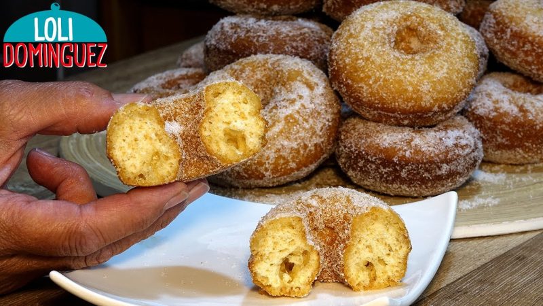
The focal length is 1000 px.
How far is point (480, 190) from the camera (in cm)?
69.2
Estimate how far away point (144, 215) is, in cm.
50.3
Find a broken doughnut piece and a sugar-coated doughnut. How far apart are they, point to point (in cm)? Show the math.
Broken doughnut piece: pixel (185, 134), depth ≈ 51.5 cm
Sugar-coated doughnut: pixel (329, 243), depth ≈ 51.9 cm
Offset in the image plane ≈ 9.3 cm
Depth offset = 51.9 - 51.5 = 0.4 cm
Total distance = √(offset in the image plane² + depth offset²) = √(9.3² + 0.4²) = 9.3 cm
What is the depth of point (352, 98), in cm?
67.6
